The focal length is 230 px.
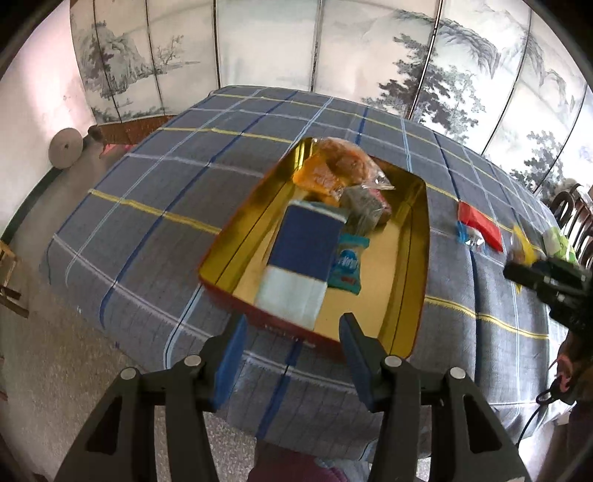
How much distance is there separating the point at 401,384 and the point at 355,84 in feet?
3.766

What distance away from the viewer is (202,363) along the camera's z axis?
7.3 centimetres

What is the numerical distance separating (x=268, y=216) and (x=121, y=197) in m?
0.243

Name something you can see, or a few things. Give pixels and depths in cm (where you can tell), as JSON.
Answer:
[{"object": "painted folding screen", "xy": [334, 48]}, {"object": "orange bag", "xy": [335, 169], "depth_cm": 25.2}, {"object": "grey checked cloth", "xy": [156, 208], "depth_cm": 26.1}, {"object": "red toffee tin", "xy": [419, 297], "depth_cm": 16.7}, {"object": "small light-blue packet", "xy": [348, 265], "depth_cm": 20.3}, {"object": "green packet", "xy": [560, 243]}]

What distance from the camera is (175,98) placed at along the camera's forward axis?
1.026 meters

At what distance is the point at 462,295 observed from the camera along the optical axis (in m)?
0.216

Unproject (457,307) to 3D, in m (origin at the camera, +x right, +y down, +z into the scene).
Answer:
(0.190, 0.059, 0.207)

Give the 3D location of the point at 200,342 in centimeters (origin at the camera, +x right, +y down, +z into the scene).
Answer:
(-8.0, 7.5, 17.7)

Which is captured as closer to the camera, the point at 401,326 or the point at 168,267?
the point at 401,326

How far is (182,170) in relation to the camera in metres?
0.306

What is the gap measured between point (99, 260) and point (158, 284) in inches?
4.30

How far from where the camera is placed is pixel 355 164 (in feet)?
0.746

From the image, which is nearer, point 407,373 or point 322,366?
point 407,373

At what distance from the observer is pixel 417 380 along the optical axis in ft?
0.200

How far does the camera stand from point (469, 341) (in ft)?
0.603

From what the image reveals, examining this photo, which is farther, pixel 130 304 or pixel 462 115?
pixel 462 115

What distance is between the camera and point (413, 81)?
67.2cm
